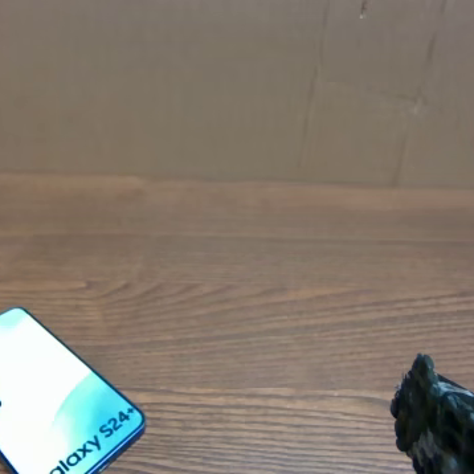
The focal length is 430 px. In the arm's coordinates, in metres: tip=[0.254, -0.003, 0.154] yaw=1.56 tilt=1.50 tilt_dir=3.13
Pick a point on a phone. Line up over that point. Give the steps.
Phone: at (68, 423)
Spot straight below the gripper: below the image
Gap right in the image ≈ -0.073 m
Gap up in the image ≈ 0.103 m
Image right, in the arm's axes = (cos(yaw), sin(yaw)) = (cos(1.56), sin(1.56)) = (0.011, 1.000)
Image up, in the arm's axes = (-sin(yaw), cos(yaw)) = (-1.000, 0.011)
Move = gap right × image right + gap up × image up = -0.073 × (0.011, 1.000) + 0.103 × (-1.000, 0.011) = (-0.104, -0.072) m
Goal = tip + move = (0.254, -0.003) + (-0.104, -0.072) = (0.150, -0.075) m
Distance to move = √((-0.104)² + (-0.072)²) = 0.126 m
Already lined up (within 0.02 m)? 0.126 ≥ 0.02, so no
